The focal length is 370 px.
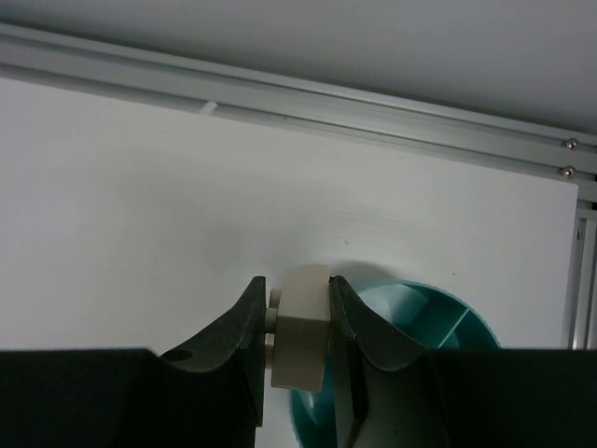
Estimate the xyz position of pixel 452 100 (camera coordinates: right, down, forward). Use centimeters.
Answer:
(15.3, -13.3, 37.8)

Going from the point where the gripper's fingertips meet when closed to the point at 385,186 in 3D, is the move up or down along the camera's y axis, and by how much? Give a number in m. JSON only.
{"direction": "up", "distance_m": 0.061}

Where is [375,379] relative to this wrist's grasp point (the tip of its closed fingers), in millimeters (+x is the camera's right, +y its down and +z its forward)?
(12, -1, -98)

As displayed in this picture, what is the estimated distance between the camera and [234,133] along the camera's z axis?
34.5cm

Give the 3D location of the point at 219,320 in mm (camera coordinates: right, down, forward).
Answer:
(-22, 24, 96)

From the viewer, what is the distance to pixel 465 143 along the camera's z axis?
1.210 ft

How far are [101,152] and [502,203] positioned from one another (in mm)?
381

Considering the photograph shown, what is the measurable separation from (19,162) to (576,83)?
0.51 meters

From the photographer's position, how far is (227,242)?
336 millimetres

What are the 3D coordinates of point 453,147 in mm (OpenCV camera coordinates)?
(150, -82, 368)

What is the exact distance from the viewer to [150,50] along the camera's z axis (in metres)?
0.38

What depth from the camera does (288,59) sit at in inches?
14.05

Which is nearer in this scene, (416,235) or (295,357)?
(295,357)

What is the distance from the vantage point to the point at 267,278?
335mm

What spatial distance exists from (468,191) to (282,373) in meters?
0.29

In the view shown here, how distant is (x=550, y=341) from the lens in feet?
1.12

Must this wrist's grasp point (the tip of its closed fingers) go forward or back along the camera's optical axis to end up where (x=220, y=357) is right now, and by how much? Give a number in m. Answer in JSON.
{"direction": "back", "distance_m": 0.079}

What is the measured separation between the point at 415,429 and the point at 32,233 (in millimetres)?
388

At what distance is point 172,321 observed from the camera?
0.33 m

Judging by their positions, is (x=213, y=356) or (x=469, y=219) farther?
(x=469, y=219)

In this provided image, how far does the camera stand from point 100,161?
0.34 m

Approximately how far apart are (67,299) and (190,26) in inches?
10.65

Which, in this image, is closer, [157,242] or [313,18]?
[313,18]

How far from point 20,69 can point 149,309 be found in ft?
0.87

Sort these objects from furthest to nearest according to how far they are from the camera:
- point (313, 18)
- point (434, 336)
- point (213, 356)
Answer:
point (313, 18)
point (434, 336)
point (213, 356)

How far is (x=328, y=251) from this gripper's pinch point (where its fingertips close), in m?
0.19

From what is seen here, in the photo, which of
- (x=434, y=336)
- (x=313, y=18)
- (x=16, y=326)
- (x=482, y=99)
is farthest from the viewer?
(x=482, y=99)
